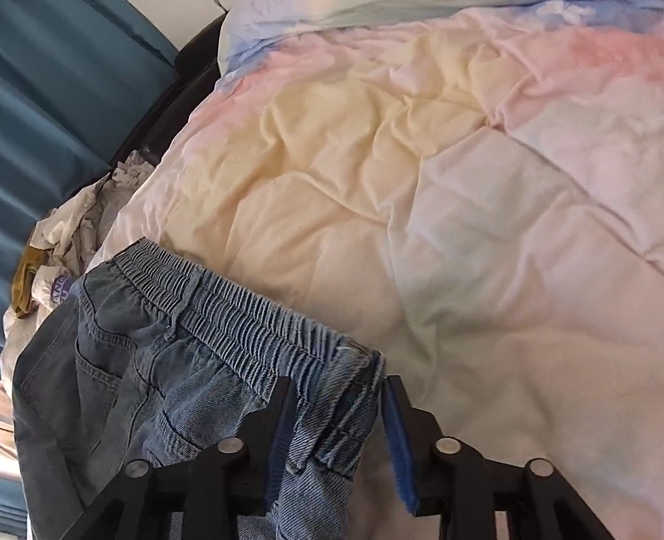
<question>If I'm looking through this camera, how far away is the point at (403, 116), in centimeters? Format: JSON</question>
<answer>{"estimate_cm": 23.2}</answer>
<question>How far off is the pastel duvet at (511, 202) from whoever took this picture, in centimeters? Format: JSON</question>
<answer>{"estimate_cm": 16.3}</answer>
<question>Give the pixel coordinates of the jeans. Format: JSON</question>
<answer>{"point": [162, 369]}</answer>
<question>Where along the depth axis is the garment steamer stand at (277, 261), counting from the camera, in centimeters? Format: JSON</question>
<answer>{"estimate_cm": null}</answer>
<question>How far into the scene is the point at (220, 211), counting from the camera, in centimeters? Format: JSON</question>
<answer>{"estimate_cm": 28.4}</answer>
